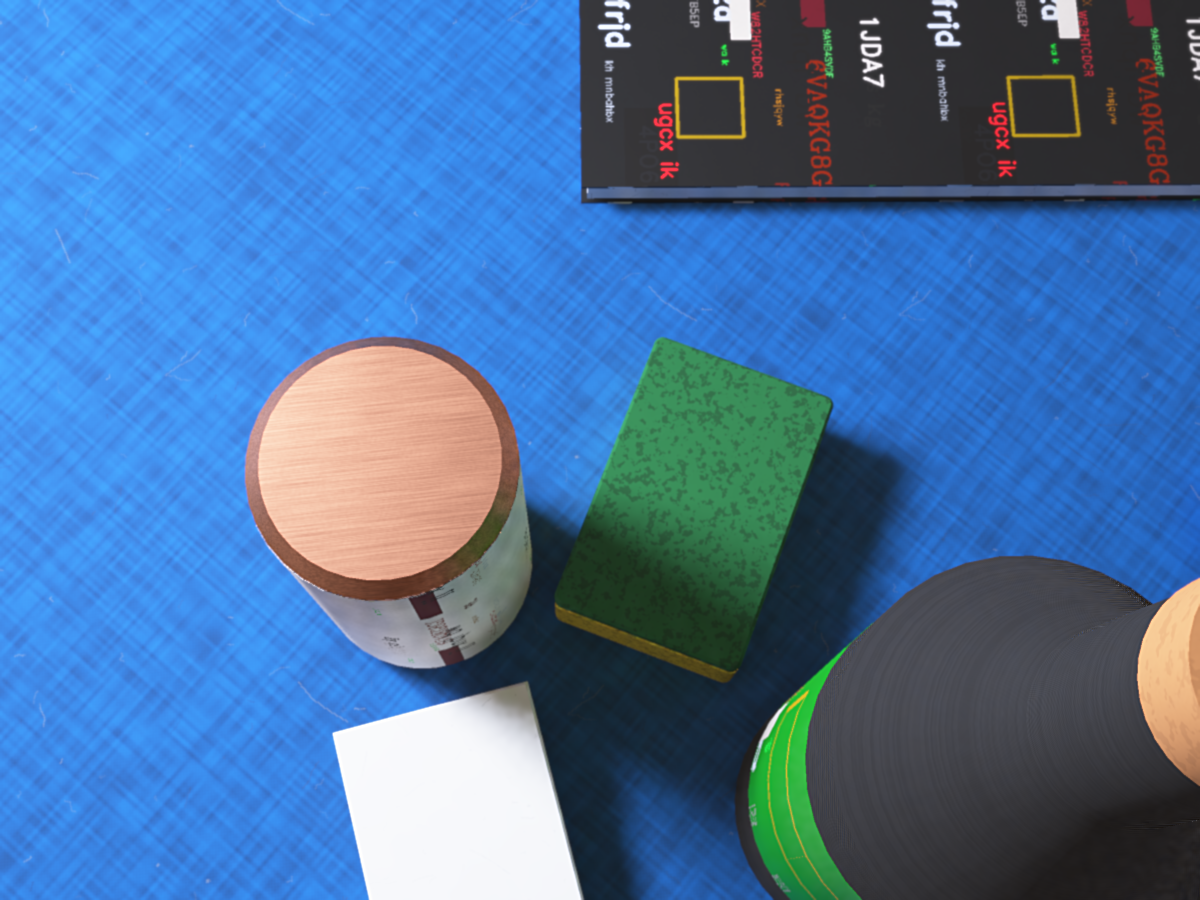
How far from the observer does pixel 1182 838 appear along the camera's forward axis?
245 mm

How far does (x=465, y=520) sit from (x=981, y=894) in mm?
152

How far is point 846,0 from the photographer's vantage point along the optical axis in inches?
20.93

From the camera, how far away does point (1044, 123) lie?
520 millimetres

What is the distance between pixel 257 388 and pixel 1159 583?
294 mm

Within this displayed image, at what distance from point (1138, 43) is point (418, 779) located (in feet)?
1.118

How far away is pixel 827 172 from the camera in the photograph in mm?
514

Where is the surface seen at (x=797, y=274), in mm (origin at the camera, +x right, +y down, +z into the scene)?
(66, -58, 517)

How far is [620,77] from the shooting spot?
522mm

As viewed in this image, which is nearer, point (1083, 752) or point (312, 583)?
point (1083, 752)

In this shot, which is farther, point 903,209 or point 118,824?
point 903,209

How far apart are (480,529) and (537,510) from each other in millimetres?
127

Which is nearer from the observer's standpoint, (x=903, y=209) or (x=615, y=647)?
(x=615, y=647)

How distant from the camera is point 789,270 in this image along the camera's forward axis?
51.8 centimetres

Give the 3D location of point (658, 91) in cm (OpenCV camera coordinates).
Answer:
(2.0, -12.0, 52.1)

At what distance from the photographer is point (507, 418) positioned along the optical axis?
378mm

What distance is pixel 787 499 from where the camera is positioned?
46.5cm

